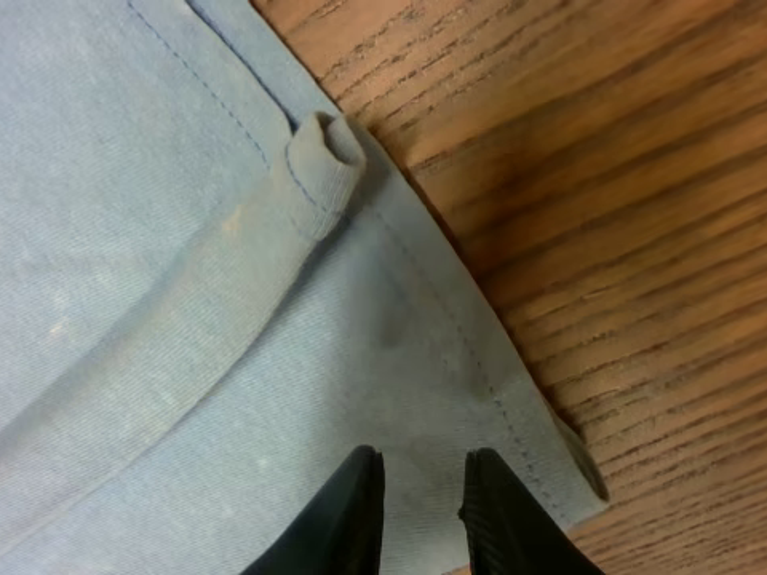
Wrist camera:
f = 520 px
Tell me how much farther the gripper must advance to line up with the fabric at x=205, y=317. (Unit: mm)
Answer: 34
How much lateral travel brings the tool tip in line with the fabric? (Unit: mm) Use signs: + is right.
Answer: -50
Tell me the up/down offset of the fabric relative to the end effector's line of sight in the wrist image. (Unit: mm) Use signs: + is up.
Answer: 15
